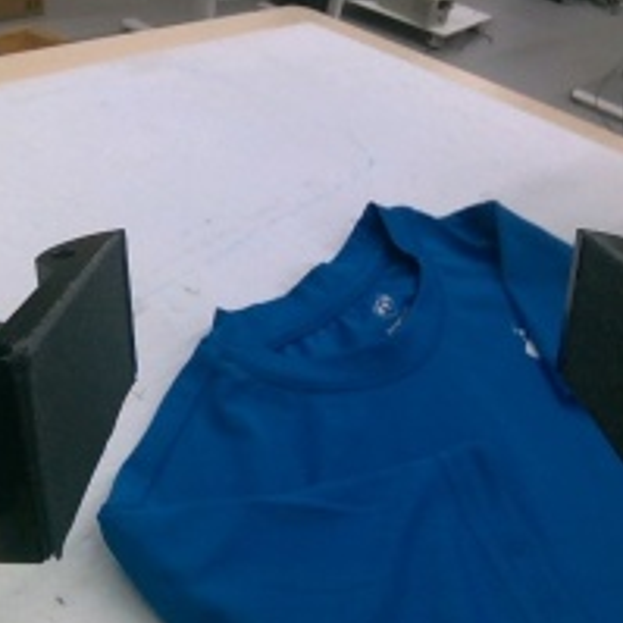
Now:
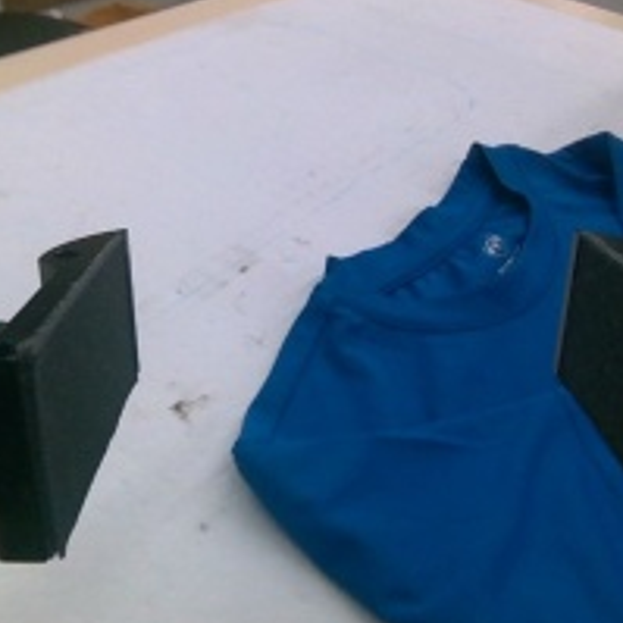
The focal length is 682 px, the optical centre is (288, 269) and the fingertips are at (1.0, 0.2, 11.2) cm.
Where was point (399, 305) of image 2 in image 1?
[286, 362]
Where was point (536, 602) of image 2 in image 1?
out of view
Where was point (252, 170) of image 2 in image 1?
[146, 214]
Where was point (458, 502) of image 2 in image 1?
[333, 572]
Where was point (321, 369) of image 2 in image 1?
[202, 427]
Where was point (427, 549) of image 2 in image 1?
out of view
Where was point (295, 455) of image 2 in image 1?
[167, 521]
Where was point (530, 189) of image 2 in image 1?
[421, 251]
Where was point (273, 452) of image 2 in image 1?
[144, 517]
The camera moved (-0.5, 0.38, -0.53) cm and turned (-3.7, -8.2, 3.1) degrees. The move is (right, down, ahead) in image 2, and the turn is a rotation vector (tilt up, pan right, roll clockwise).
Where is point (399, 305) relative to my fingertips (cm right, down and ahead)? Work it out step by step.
Match in image 1: (286, 362)
Lens distortion: small
Corrected for the turn = (286, 362) rotated by (3.7, 8.2, -3.1) degrees = (388, 315)
Parallax in x = 388 − 399 = -11 px
Pixels from centre = 388 − 288 = 100 px
Depth = (focal length × move right − pixels from centre × move ahead) ÷ parallax = (682 × (-0.5) − 100 × (-0.53)) ÷ (-11) = (-341 − (-53)) ÷ (-11) = -288 ÷ (-11) = 26.2 cm
Right of the camera = (x − centre x) × depth ÷ focal length = (399 − 288) × 26.2 ÷ 682 = 4.3 cm
Down from the camera = (y − centre y) × depth ÷ focal length = (305 − 269) × 26.2 ÷ 682 = 1.4 cm
Offset = (right, down, depth) − fingertips = (4.3, 1.4, 26.2) − (1.0, 0.2, 11.2) = (3.3, 1.2, 15.0) cm
Between the fingers? no
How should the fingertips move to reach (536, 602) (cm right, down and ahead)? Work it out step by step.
Match in image 1: out of view, so can't triangulate
Depth ≈ 18.1 cm
Right of the camera = (x − centre x) × depth ÷ focal length = (536 − 288) × 18.1 ÷ 682 = 6.6 cm
Down from the camera = (y − centre y) × depth ÷ focal length = (602 − 269) × 18.1 ÷ 682 = 8.8 cm
Offset = (right, down, depth) − fingertips = (6.6, 8.8, 18.1) − (1.0, 0.2, 11.2) = (5.6, 8.6, 6.9) cm
Between the fingers? no
